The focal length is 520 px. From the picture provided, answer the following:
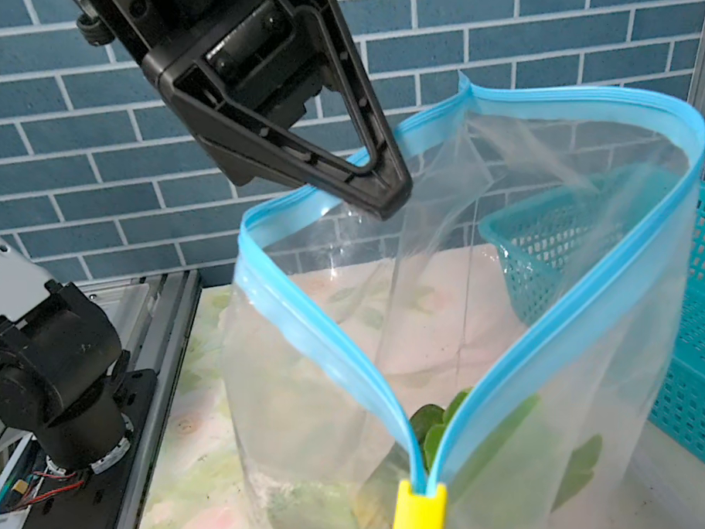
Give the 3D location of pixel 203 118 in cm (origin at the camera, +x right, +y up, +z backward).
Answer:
(-4.3, 4.0, -16.9)

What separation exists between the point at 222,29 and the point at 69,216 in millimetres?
636

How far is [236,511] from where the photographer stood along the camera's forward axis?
420 mm

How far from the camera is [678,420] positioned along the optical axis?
15.29 inches

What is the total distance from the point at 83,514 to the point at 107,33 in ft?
1.256

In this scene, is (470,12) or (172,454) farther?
(470,12)

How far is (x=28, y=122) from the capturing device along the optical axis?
67.0 centimetres

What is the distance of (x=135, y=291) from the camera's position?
729 millimetres

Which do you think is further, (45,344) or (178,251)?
(178,251)

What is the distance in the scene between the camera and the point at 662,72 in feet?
2.276

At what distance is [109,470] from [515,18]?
634 mm

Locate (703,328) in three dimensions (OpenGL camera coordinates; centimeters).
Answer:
(37.4, -6.4, -51.6)

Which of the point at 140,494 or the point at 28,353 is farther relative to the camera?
the point at 140,494

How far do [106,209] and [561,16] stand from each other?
61.6 cm

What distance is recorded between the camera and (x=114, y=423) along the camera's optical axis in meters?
0.473

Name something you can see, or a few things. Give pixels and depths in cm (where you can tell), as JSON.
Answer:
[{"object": "bag", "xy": [536, 286]}, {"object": "little yellow slider", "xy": [416, 526], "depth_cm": 9.4}, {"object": "blue zipper", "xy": [578, 309]}]

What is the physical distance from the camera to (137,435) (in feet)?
1.638

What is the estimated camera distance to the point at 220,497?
1.424ft
